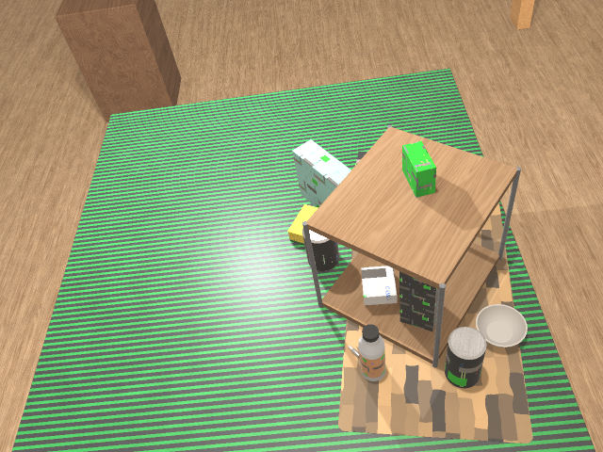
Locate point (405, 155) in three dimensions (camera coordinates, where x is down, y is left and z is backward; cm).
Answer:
(-12.9, -19.1, -104.7)

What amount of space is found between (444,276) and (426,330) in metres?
0.263

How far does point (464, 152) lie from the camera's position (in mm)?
1111

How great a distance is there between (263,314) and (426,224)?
43.8cm

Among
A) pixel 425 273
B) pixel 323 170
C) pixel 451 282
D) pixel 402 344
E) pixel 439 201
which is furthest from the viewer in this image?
pixel 323 170

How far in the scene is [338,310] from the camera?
1214mm

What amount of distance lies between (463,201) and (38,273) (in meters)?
2.189

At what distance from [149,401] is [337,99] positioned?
3.362 ft

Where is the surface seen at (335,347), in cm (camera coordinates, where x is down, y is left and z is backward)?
(25.1, -7.1, -117.3)

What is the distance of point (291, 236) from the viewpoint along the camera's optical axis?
136.1 centimetres

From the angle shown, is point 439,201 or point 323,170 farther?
point 323,170

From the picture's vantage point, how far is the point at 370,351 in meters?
1.033

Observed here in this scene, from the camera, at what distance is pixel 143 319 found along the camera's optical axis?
1.284m

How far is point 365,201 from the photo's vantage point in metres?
1.060

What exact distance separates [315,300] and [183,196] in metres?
0.508

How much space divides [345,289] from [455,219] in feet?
1.104

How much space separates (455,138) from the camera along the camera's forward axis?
154.1 centimetres

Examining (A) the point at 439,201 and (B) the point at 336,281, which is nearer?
(A) the point at 439,201

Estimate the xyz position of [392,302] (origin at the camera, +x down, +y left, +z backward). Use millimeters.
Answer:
(162, -192, -1205)

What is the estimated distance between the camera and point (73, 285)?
1378 mm

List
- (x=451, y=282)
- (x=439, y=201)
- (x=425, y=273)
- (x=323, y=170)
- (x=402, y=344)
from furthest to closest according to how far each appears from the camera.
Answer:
(x=323, y=170), (x=451, y=282), (x=402, y=344), (x=439, y=201), (x=425, y=273)

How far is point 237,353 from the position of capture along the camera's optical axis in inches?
47.05

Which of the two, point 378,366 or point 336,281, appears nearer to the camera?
point 378,366
